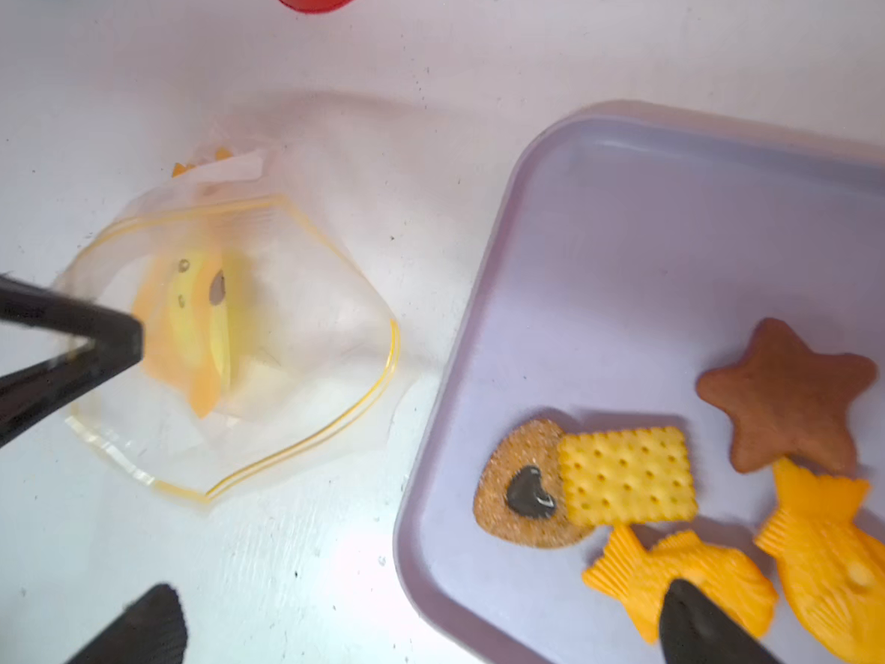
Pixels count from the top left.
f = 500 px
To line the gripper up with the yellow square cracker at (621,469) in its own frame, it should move 7.7 centimetres to the right and 5.3 centimetres down.
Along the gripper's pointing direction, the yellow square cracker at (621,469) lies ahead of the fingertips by 9.6 centimetres.
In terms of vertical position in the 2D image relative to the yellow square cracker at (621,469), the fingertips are further down.
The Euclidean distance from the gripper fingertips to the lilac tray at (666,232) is 18.0 centimetres.
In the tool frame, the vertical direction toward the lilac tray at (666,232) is up.
